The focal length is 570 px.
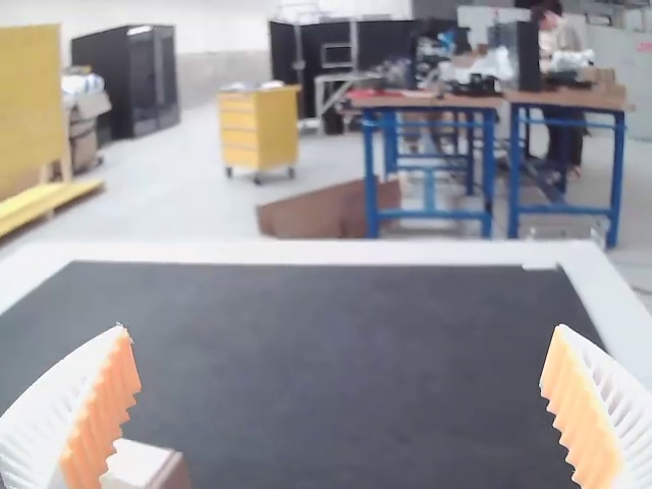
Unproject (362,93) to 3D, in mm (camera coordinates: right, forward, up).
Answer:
(152, 2901, 876)

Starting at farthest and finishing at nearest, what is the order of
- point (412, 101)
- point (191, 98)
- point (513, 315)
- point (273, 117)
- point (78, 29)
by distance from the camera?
point (191, 98) > point (78, 29) > point (273, 117) > point (412, 101) > point (513, 315)

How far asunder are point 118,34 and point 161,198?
332.0 centimetres

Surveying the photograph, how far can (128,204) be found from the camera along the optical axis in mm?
4411

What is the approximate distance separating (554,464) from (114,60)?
7229mm

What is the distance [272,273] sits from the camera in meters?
1.009

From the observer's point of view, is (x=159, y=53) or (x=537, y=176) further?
(x=159, y=53)

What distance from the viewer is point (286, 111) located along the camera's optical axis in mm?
4697

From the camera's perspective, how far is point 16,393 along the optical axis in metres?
0.614

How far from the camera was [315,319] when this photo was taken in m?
0.826

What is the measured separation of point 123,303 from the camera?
0.902 metres

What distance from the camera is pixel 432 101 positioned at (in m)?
2.647

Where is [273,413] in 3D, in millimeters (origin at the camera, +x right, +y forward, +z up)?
(-67, 602, -174)

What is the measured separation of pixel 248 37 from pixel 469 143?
16.361ft

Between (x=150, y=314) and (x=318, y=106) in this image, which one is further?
(x=318, y=106)

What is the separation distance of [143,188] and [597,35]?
600.0 centimetres

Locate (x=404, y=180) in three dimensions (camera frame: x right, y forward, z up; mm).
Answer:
(547, 4273, 584)

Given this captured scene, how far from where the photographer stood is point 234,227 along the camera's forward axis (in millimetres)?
3633

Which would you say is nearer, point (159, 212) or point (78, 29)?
point (159, 212)

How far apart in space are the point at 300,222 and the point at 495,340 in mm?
2435

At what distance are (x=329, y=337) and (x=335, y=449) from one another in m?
0.248

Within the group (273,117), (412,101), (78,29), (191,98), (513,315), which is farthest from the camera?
(191,98)

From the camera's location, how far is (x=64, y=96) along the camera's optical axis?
4.904 m
